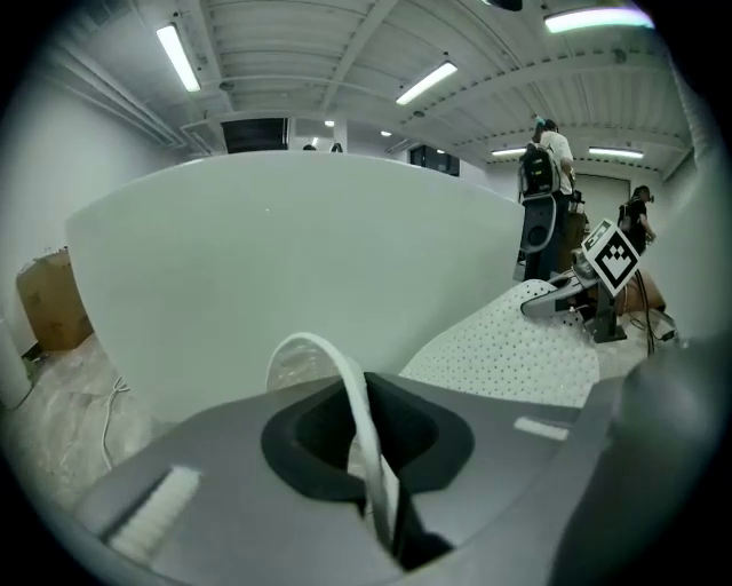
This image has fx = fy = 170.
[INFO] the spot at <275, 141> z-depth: 301.5 centimeters.
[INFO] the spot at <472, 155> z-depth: 422.2 centimeters.
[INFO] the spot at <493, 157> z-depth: 403.0 centimeters.
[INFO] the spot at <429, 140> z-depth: 357.5 centimeters.
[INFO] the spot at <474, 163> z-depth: 444.2 centimeters.
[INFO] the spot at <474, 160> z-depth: 439.1 centimeters.
